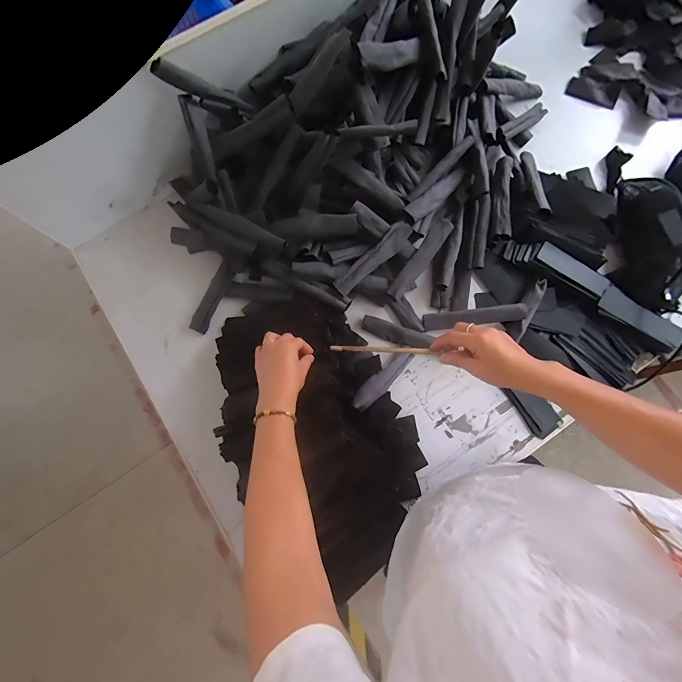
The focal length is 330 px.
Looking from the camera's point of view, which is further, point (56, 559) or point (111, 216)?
point (56, 559)

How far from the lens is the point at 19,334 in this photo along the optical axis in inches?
71.46

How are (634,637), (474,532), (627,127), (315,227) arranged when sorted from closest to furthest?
(634,637) < (474,532) < (315,227) < (627,127)

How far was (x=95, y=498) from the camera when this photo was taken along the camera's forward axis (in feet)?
5.17

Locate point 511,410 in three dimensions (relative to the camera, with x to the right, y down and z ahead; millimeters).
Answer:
(330, 134, 641)

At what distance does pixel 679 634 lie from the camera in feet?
0.57

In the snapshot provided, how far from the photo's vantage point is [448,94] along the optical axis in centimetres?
63.9

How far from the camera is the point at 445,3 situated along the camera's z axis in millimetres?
598

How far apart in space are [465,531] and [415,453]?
0.963 ft

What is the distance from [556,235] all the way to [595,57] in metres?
0.57

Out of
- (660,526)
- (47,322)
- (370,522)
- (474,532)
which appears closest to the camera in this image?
(660,526)

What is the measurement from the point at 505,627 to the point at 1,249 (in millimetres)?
2775

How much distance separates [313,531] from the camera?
14.04 inches

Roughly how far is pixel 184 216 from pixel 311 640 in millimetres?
667

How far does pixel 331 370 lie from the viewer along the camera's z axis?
57.3 cm

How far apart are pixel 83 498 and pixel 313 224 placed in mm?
1761

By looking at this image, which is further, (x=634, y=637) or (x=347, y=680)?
(x=347, y=680)

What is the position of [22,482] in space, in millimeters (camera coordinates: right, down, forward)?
(-1424, 632, 1481)

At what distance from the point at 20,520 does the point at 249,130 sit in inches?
74.80

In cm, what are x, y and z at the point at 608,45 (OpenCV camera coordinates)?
(67.6, -74.7, 83.8)

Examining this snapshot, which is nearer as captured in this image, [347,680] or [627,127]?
[347,680]

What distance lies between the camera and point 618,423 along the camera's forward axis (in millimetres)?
379

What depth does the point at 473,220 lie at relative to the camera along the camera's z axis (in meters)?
0.68
